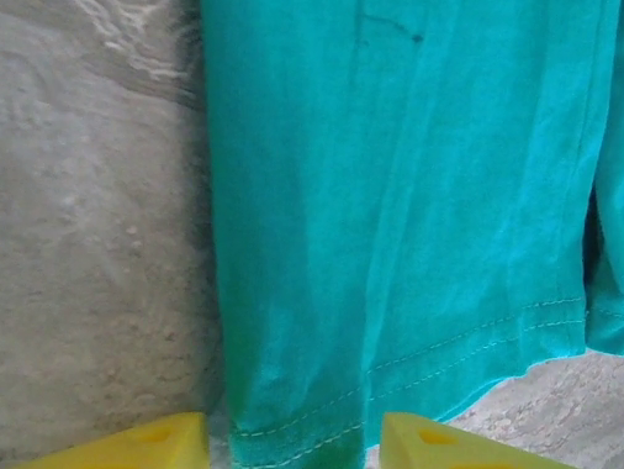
If you stretched a string from the surface at <56, 75> straight to the teal shirt seen at <405, 183>, how long would it be? Give it in centimeters. A rough figure will do. Format: JSON
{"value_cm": 7}
Work out which of the surface at <570, 340> and the teal shirt seen at <405, 183> is closer to the camera. Format: JSON
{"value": "teal shirt seen at <405, 183>"}
From the surface at <149, 374>, how far is the surface at <192, 179>? Give it in centimeters. A rough figure will do. Format: JSON
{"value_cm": 4}
In this picture, how far from the camera is the surface at <192, 179>? Give it in centimeters. A rough figure will do. Format: JSON
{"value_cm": 8}
Is it the case that the surface at <149, 374> is closer to the camera than the surface at <549, 312>? Format: JSON
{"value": true}
distance from camera to the surface at <146, 389>? Give it in centimeters. A rough figure will do. Format: JSON
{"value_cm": 8}
Q: distance between the surface at <146, 389> and the surface at <549, 312>? Give it in centimeters. A rough figure will do. Format: JSON
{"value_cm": 11}
What distance is the surface at <56, 75> from the camera at? Give it in centimeters. A rough figure will do. Format: JSON
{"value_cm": 7}
